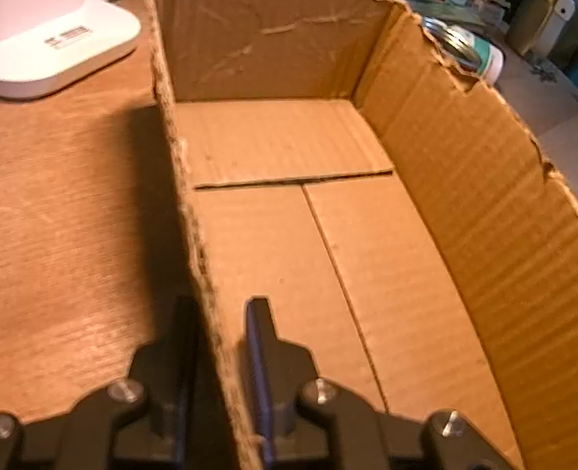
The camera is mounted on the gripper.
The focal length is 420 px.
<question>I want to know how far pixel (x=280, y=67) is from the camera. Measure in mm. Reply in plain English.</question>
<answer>The range from the camera to pixel (x=280, y=67) is 198 millimeters.</answer>
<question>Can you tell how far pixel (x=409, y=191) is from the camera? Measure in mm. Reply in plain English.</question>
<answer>Pixel (x=409, y=191) sits 202 millimeters from the camera.</answer>
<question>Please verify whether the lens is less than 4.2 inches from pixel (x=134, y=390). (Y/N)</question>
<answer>Y</answer>
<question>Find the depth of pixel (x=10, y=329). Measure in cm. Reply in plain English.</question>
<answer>The estimated depth of pixel (x=10, y=329) from the camera is 11 centimeters.</answer>
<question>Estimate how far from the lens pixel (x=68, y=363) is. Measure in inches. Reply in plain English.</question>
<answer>The distance from the camera to pixel (x=68, y=363) is 4 inches.</answer>
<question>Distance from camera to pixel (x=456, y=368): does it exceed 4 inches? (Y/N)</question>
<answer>Y</answer>
